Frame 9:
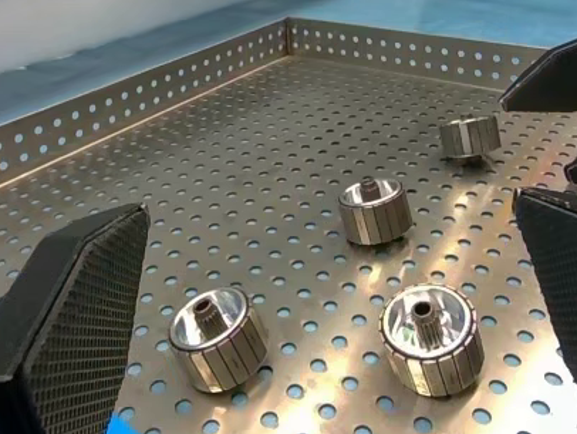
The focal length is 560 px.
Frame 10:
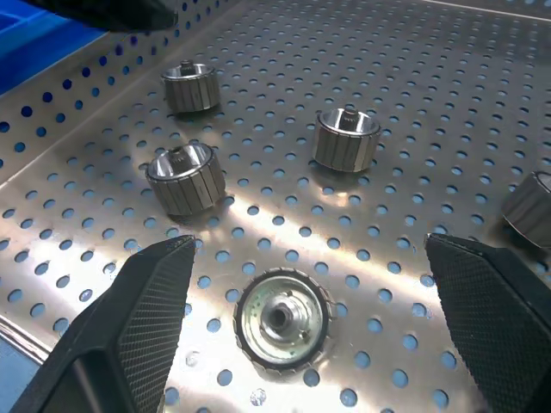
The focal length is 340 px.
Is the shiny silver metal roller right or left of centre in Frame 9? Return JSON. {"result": "right"}
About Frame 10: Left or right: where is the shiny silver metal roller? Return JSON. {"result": "left"}
